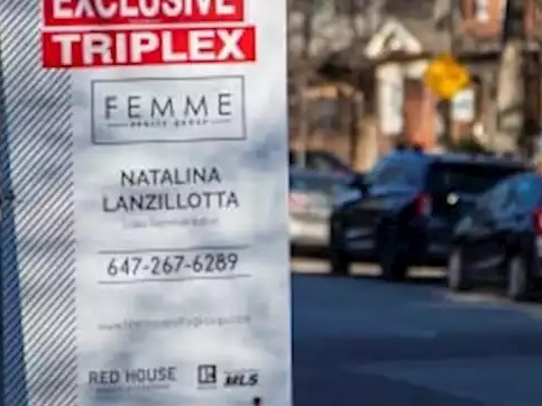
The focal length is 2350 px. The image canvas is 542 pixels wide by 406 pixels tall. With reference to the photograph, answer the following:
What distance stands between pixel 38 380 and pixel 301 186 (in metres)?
30.4

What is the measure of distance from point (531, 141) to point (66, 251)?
4011 centimetres

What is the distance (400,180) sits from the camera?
32.7 m

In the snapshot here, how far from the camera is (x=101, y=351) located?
6.53 meters

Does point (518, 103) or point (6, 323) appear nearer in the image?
point (6, 323)

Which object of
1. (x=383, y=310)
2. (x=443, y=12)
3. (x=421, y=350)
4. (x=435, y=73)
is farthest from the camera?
(x=443, y=12)

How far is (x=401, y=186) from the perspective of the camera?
32386mm

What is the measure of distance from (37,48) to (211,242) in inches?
28.9

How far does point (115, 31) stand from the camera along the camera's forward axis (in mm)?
6436

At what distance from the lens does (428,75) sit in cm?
4216

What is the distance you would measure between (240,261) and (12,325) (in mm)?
665

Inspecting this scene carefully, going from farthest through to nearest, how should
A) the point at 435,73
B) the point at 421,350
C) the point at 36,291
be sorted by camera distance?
the point at 435,73
the point at 421,350
the point at 36,291

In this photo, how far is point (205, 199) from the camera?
21.6ft

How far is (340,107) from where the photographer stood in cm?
6599

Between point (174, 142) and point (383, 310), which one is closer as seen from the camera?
point (174, 142)

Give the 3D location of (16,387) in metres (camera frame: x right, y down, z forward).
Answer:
(-0.70, 0.51, 6.48)

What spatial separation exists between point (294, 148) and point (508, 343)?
36305 millimetres

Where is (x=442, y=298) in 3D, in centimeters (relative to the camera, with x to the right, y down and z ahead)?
(202, 113, 2765)

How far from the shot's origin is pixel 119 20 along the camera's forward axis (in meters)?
6.45

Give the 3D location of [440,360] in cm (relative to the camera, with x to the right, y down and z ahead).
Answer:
(140, 130, 1941)

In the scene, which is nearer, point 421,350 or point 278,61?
point 278,61

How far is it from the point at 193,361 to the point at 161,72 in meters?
0.82

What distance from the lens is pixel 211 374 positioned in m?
6.64
